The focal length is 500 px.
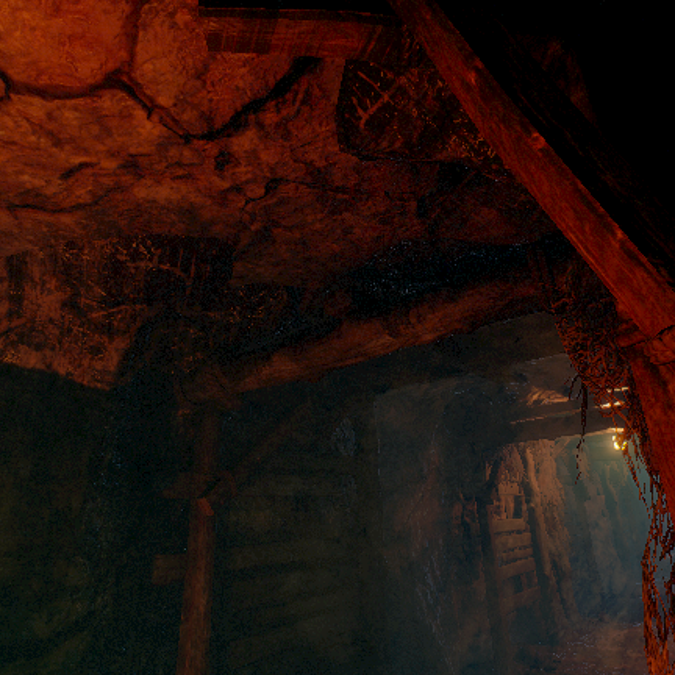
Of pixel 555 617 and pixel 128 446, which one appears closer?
pixel 128 446

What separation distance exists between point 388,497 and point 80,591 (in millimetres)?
4576

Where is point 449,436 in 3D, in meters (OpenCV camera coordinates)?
(2.20, 1.88, 9.73)

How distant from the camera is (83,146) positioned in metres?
2.73

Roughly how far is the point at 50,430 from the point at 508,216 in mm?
3951

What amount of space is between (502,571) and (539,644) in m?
2.30

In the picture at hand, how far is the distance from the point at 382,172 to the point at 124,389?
3.04 m

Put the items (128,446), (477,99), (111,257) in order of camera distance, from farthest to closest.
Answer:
1. (128,446)
2. (111,257)
3. (477,99)

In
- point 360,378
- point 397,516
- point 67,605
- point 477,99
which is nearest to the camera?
point 477,99

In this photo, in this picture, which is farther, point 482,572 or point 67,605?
point 482,572

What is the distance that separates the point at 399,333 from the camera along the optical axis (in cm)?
354

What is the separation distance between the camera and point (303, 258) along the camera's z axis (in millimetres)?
4117

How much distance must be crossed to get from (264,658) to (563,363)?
532 cm

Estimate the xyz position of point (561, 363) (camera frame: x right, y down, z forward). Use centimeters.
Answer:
(338, 37, 728)

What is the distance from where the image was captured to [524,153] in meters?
1.30

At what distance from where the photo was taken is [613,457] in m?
13.9

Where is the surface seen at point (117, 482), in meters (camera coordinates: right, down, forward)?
(-1.94, 1.27, 4.80)

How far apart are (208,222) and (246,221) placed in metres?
0.27

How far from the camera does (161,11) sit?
6.59 ft

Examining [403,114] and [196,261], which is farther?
[196,261]

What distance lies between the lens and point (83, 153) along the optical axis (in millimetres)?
2813

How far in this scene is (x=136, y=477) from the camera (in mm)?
4955

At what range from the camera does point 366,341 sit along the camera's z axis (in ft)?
12.2
